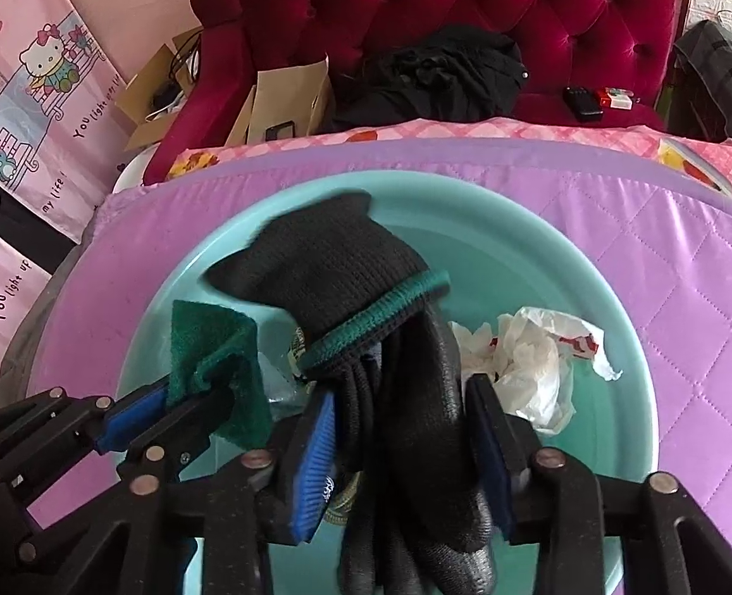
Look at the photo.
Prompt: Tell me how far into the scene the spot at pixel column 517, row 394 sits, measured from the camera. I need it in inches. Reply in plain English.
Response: I'd estimate 5.6 inches.

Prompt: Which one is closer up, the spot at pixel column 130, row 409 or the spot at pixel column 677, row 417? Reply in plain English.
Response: The nearer one is the spot at pixel column 130, row 409.

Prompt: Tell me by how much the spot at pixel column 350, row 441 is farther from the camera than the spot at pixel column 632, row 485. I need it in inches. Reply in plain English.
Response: Around 2.1 inches, I think.

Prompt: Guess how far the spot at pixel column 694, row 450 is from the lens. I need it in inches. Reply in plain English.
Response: About 6.6 inches from the camera.

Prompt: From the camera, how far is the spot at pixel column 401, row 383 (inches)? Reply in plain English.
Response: About 4.6 inches from the camera.

